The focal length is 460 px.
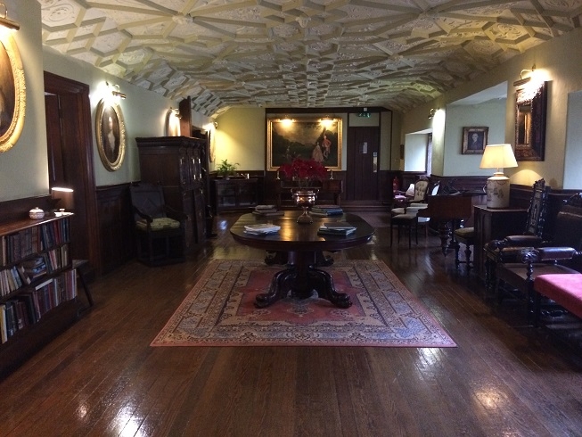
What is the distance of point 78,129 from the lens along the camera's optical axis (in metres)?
5.25

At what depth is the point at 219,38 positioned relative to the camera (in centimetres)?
575

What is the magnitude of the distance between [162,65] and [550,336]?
595 cm

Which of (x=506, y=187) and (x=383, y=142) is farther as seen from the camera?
(x=383, y=142)

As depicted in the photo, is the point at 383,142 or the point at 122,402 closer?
the point at 122,402

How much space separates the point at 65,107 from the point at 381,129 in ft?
30.5

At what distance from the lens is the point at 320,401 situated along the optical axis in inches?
104

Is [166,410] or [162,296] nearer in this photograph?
[166,410]

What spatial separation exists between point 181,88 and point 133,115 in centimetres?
177

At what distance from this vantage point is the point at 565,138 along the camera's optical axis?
4.55 m

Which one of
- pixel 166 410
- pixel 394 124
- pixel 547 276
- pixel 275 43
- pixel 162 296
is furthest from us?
pixel 394 124

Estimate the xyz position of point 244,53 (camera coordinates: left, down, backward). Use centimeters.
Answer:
(67, -237, -657)

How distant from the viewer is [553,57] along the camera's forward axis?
4.74 metres

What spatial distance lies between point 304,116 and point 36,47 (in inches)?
372

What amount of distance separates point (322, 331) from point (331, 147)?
967 cm

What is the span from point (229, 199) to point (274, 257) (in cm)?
645

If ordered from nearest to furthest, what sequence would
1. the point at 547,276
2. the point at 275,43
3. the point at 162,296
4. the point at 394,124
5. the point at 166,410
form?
the point at 166,410 < the point at 547,276 < the point at 162,296 < the point at 275,43 < the point at 394,124

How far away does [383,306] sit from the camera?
4395 mm

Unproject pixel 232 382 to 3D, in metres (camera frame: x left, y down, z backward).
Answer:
(0.38, 1.04, -2.90)

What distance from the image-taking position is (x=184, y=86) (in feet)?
27.2

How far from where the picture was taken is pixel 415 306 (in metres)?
4.39

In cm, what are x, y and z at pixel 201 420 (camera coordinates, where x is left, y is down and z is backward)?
(48, 110, -248)

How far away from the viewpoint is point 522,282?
3934mm
